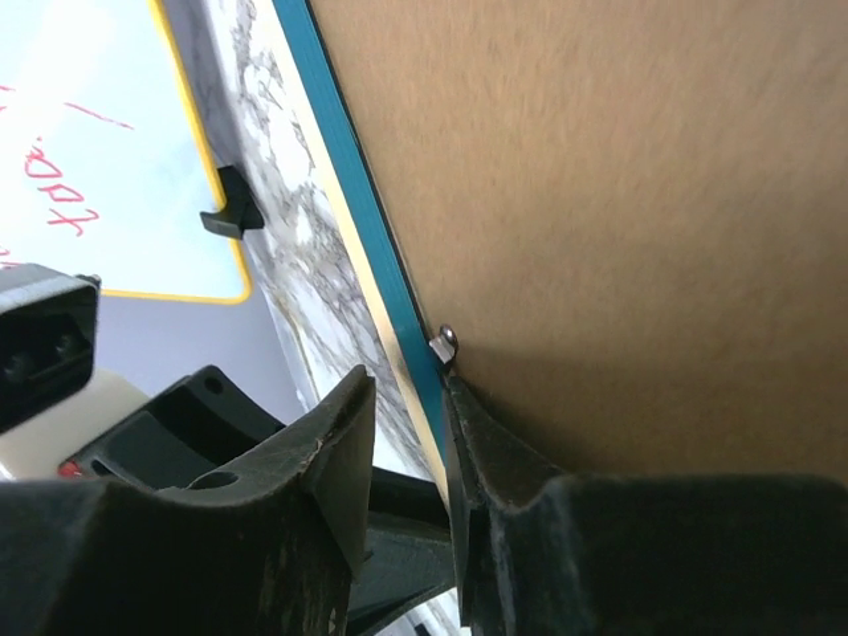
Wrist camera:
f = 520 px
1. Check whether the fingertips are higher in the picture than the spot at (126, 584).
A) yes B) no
A
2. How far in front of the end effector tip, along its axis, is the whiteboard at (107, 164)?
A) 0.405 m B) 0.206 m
B
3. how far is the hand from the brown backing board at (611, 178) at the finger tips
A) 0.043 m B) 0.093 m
B
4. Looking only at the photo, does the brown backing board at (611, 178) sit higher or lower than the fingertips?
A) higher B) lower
A
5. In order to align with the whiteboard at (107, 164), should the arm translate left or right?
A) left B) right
A
